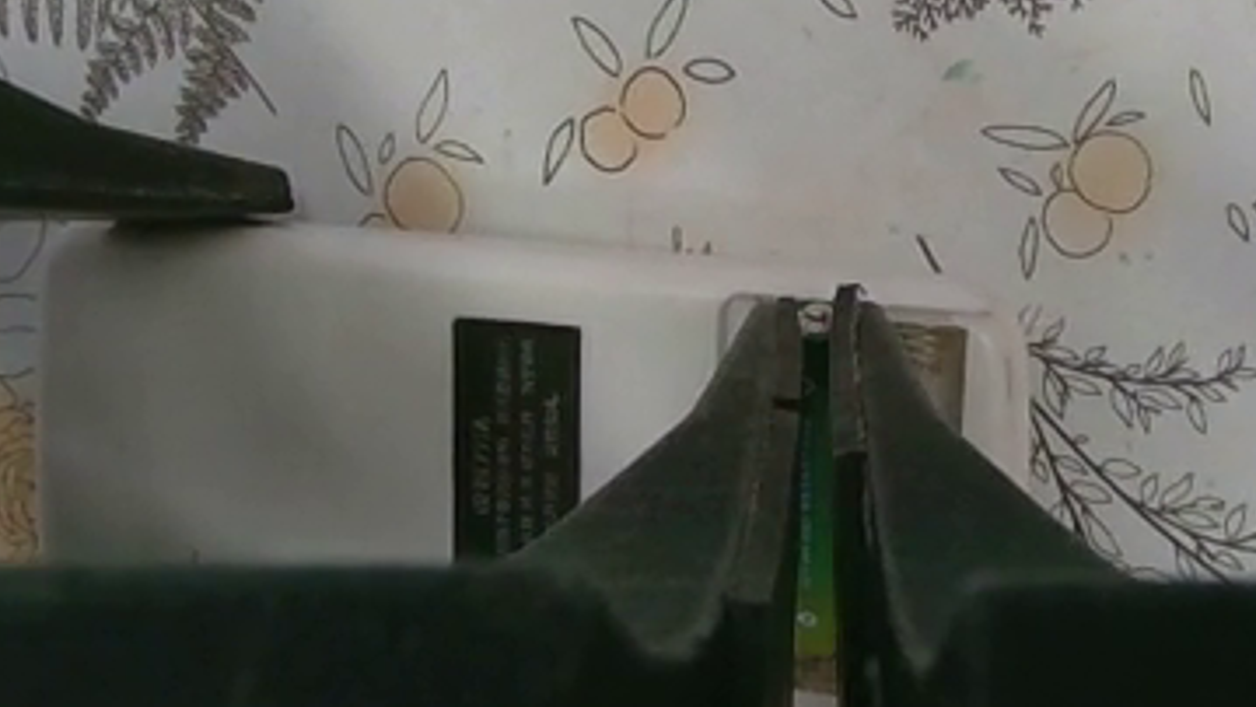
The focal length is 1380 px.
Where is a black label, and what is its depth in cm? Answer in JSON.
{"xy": [519, 372], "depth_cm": 16.8}
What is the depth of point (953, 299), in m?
0.172
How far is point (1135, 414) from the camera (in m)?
0.166
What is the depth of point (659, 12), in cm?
18.5
